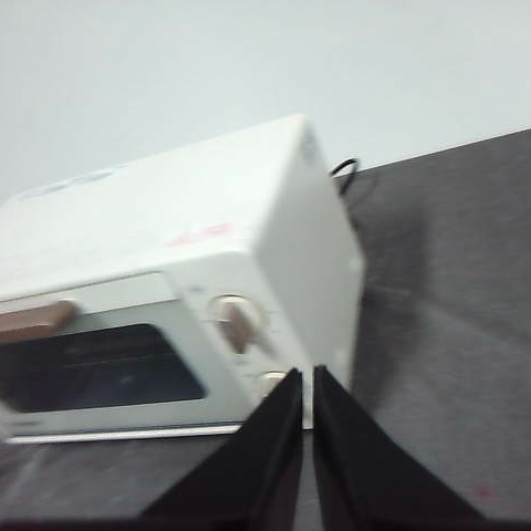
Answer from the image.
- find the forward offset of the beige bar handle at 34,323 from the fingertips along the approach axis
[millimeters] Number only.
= 191
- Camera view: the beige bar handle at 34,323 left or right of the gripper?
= left
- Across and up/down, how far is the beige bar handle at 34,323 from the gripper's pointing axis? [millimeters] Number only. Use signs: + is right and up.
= -180, -85
